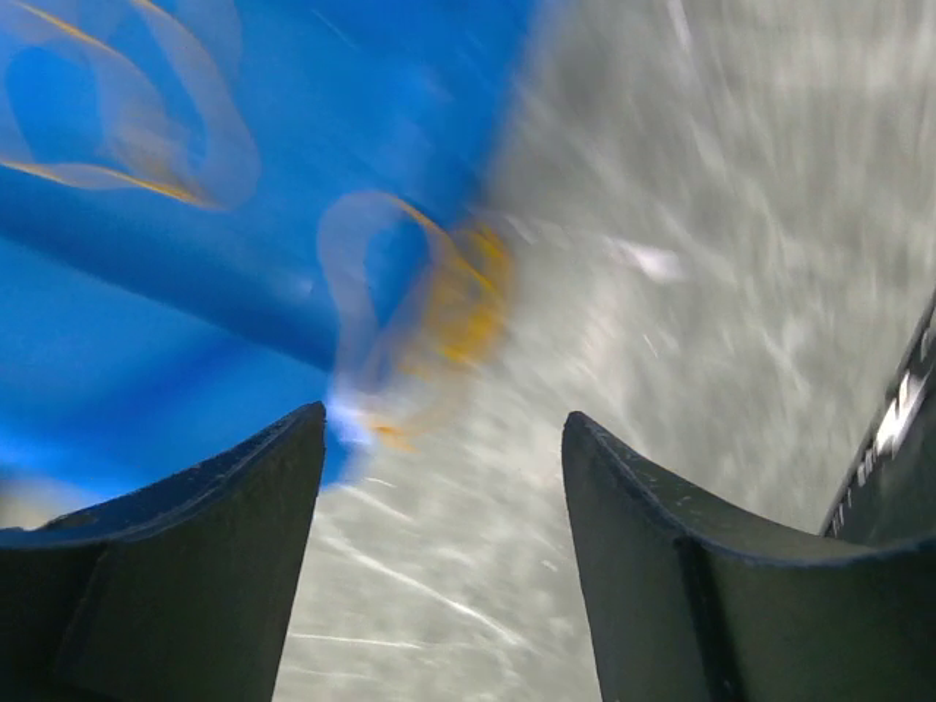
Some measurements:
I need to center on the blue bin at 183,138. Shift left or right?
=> Left
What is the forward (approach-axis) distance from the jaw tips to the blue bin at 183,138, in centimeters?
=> 12.0 centimeters
